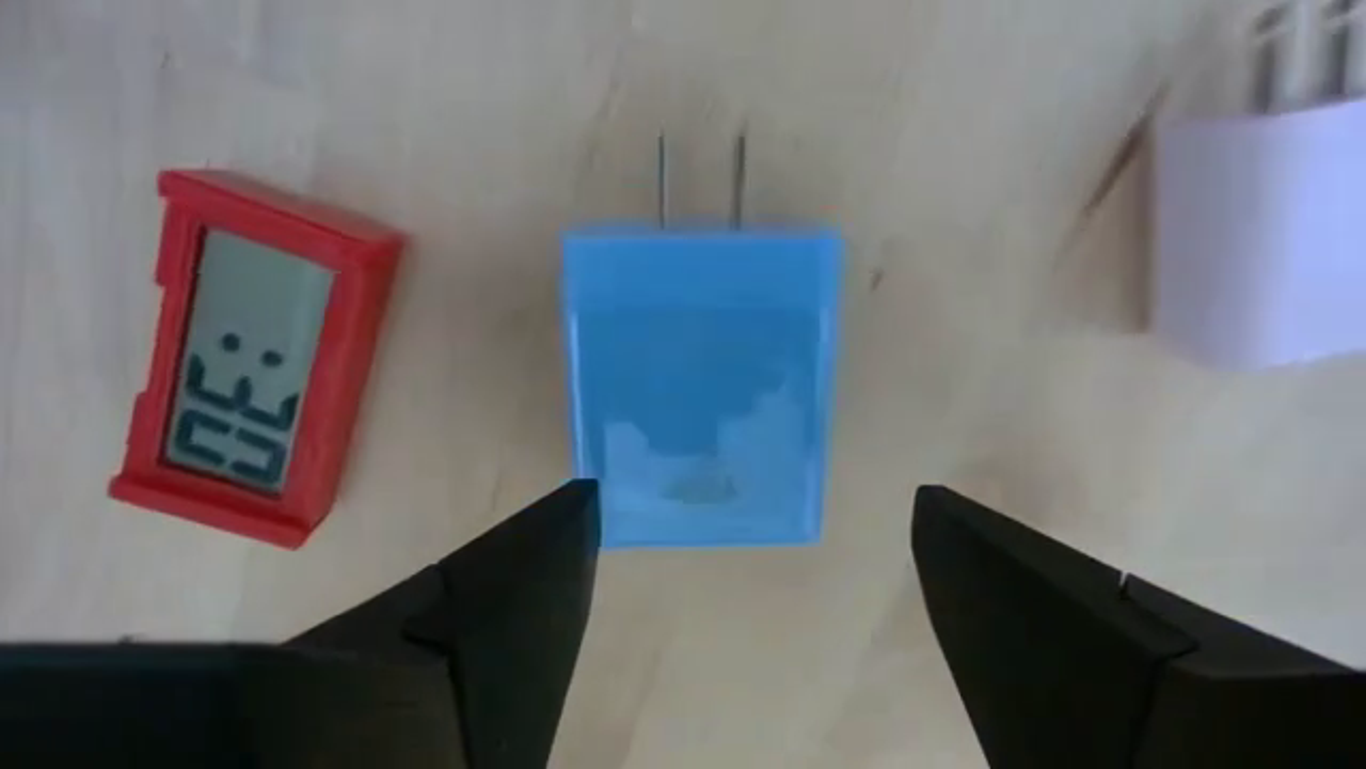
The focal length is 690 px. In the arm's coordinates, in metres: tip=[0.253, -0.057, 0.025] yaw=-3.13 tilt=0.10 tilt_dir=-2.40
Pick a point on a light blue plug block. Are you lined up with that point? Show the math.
Light blue plug block: at (701, 385)
Going straight down, the gripper lands at: (744, 487)
Gap right in the picture ≈ -0.007 m
Gap up in the picture ≈ 0.018 m
Picture right, in the arm's axes = (cos(yaw), sin(yaw)) = (cos(-3.13), sin(-3.13)) = (-1.000, -0.012)
Picture up, in the arm's axes = (-sin(yaw), cos(yaw)) = (0.012, -1.000)
Move = gap right × picture right + gap up × picture up = -0.007 × (-1.000, -0.012) + 0.018 × (0.012, -1.000) = (0.007, -0.018) m
Target = tip + move = (0.253, -0.057) + (0.007, -0.018) = (0.260, -0.075) m
Distance to move = √(0.007² + (-0.018)²) = 0.019 m
Lined up (within 0.02 m)? 0.019 < 0.02, so yes
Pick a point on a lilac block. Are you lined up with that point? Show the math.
Lilac block: at (1264, 244)
Going straight down, the gripper lands at: (744, 487)
Gap right in the picture ≈ 0.088 m
Gap up in the picture ≈ 0.040 m
Picture right, in the arm's axes = (cos(yaw), sin(yaw)) = (cos(-3.13), sin(-3.13)) = (-1.000, -0.012)
Picture up, in the arm's axes = (-sin(yaw), cos(yaw)) = (0.012, -1.000)
Move = gap right × picture right + gap up × picture up = 0.088 × (-1.000, -0.012) + 0.040 × (0.012, -1.000) = (-0.088, -0.041) m
Target = tip + move = (0.253, -0.057) + (-0.088, -0.041) = (0.165, -0.098) m
Distance to move = √((-0.088)² + (-0.041)²) = 0.097 m
Lined up (within 0.02 m)? 0.097 ≥ 0.02, so no
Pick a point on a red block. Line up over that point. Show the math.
Red block: at (252, 357)
Going straight down, the gripper lands at: (744, 487)
Gap right in the picture ≈ -0.086 m
Gap up in the picture ≈ 0.021 m
Picture right, in the arm's axes = (cos(yaw), sin(yaw)) = (cos(-3.13), sin(-3.13)) = (-1.000, -0.012)
Picture up, in the arm's axes = (-sin(yaw), cos(yaw)) = (0.012, -1.000)
Move = gap right × picture right + gap up × picture up = -0.086 × (-1.000, -0.012) + 0.021 × (0.012, -1.000) = (0.086, -0.020) m
Target = tip + move = (0.253, -0.057) + (0.086, -0.020) = (0.339, -0.077) m
Distance to move = √(0.086² + (-0.020)²) = 0.088 m
Already lined up (within 0.02 m)? 0.088 ≥ 0.02, so no
